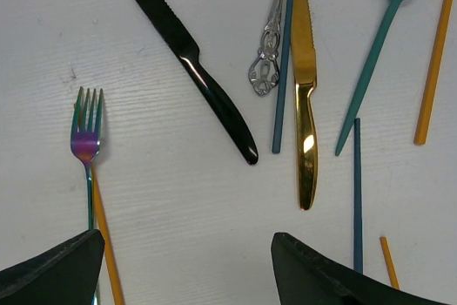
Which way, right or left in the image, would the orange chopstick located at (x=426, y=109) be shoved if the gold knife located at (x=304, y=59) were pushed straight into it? right
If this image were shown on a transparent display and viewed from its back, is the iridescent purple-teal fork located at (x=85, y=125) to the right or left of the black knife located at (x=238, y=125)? right
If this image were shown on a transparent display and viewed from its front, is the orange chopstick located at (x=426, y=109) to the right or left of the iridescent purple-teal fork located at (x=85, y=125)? right
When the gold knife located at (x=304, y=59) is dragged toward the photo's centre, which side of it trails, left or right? right
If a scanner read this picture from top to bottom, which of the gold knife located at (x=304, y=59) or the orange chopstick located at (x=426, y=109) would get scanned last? the orange chopstick
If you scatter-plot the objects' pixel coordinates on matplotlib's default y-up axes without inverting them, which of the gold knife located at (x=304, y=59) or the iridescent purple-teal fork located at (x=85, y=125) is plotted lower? the gold knife
